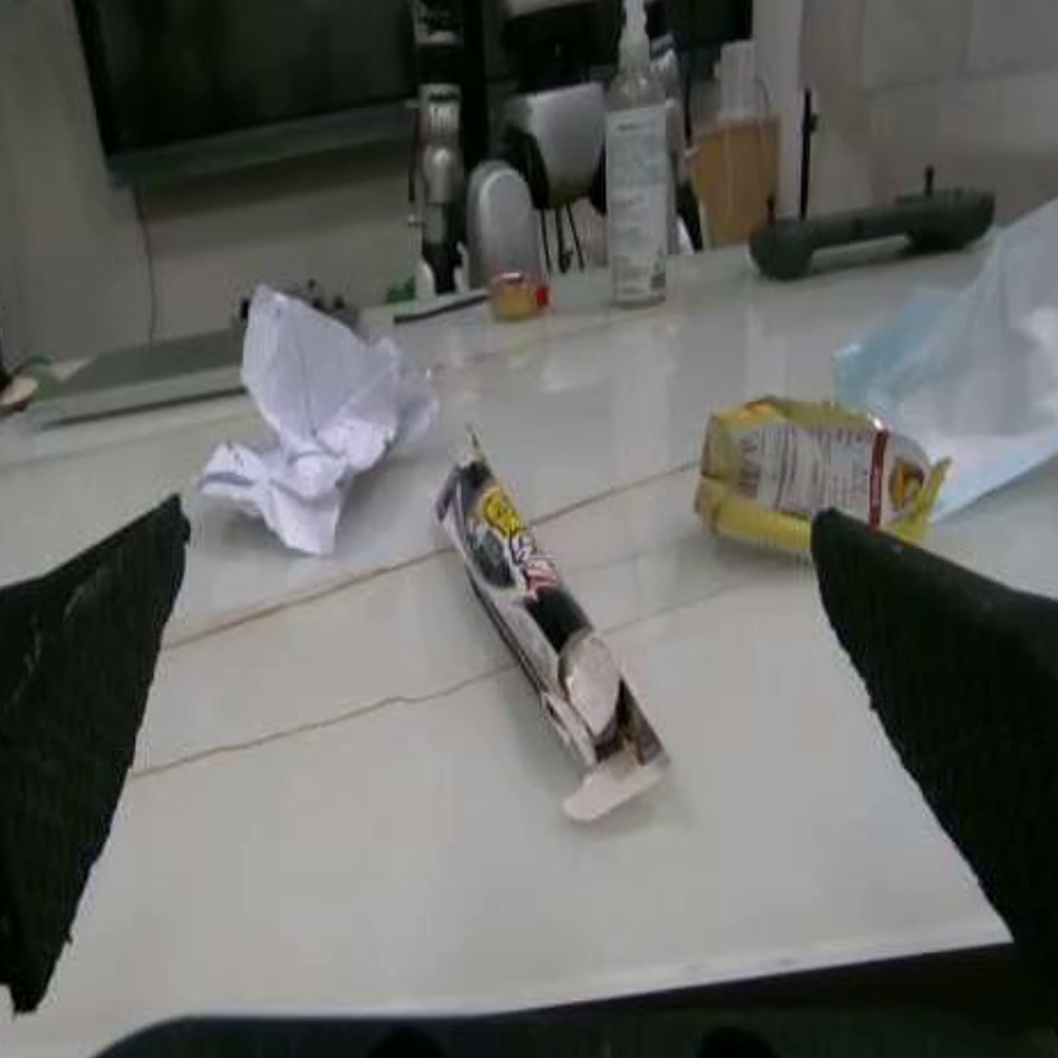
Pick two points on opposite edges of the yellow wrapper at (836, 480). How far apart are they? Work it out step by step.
Real span ≈ 9.7 cm
Opposite edges: (700, 459), (940, 497)
Span in the image = sqrt((940 - 700)^2 + (497 - 459)^2) = 243 px
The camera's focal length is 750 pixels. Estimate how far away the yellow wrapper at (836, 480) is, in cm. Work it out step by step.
Distance = focal length * real span / span in the image = 750 * 9.7 / 243 = 29.9 cm
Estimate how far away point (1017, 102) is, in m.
1.390
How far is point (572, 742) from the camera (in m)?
0.236
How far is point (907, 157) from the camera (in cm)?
170.4
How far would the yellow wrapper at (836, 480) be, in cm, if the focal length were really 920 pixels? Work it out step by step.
Distance = focal length * real span / span in the image = 920 * 9.7 / 243 = 36.7 cm
